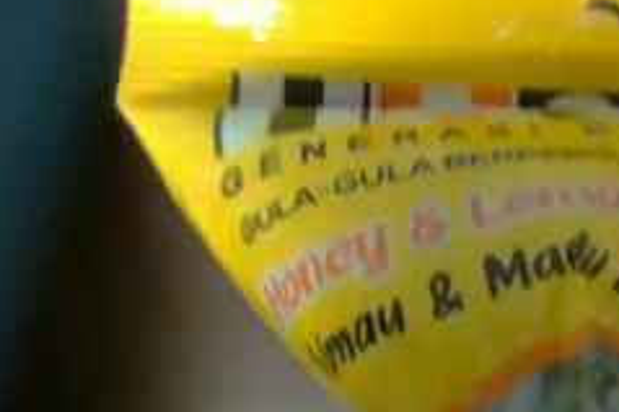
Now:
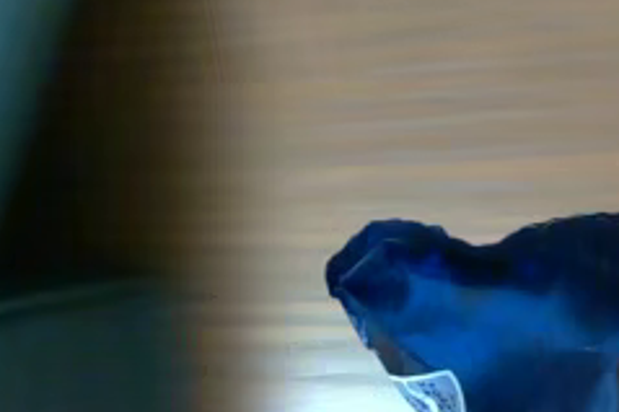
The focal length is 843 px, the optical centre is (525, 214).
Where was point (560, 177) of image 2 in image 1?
hidden
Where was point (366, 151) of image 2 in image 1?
hidden
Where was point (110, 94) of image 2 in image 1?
[143, 311]
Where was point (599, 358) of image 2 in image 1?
moved
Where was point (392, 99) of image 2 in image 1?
hidden
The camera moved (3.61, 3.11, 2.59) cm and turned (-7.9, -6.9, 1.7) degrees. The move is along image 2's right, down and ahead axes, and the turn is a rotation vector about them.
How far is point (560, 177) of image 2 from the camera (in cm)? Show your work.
Match in image 1: hidden, so can't triangulate
Depth by eye ≈ 22.2 cm
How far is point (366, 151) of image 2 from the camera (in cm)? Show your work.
Match in image 1: hidden, so can't triangulate
Depth by eye ≈ 23.1 cm
